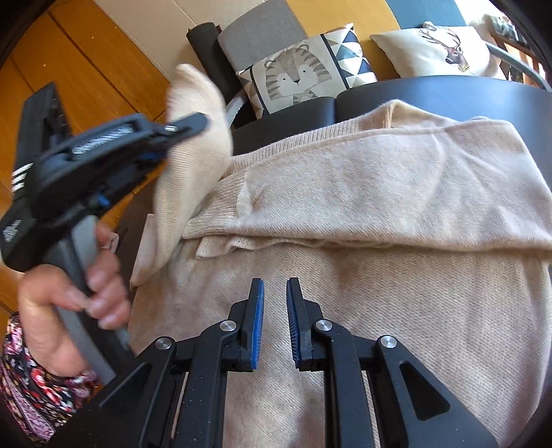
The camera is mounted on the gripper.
Locate a sleeve and estimate the distance from the camera (cm). Don't guess: give "not visible" if it isn't shown.
column 193, row 145, 15.4 cm
Find a beige knit sweater. Give the pixel, then the depth in cm. Don't guess: give "not visible" if it isn't shown.
column 362, row 221, 13.5 cm
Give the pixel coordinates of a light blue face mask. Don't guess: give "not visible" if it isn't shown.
not visible
